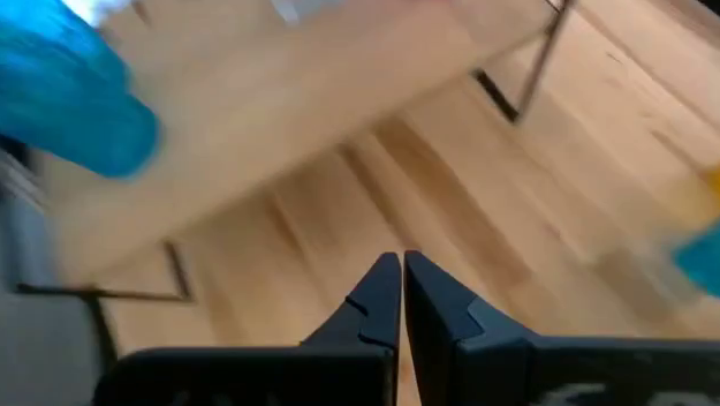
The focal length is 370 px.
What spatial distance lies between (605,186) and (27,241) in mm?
483

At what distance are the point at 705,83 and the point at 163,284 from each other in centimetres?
60.5

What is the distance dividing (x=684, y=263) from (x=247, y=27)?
0.424 meters

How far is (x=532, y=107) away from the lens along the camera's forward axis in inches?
15.47

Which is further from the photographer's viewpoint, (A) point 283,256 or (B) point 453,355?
(A) point 283,256

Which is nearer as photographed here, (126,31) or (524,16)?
(524,16)

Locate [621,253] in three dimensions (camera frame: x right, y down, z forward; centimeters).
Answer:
(24.0, 4.6, 33.7)

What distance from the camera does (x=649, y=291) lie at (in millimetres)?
325

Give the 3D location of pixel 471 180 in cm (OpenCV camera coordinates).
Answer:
(11.5, -2.3, 38.4)

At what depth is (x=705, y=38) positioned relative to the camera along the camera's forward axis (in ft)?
1.233

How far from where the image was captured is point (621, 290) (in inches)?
12.96

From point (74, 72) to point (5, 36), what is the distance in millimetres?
32

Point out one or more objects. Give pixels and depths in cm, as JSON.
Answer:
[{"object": "shelf", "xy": [323, 94], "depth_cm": 27.4}]

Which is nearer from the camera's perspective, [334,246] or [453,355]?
[453,355]

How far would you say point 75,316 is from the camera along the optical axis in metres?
0.432

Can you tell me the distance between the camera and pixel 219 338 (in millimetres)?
389

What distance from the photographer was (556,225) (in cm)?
35.5

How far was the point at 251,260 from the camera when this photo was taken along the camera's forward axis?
16.02 inches
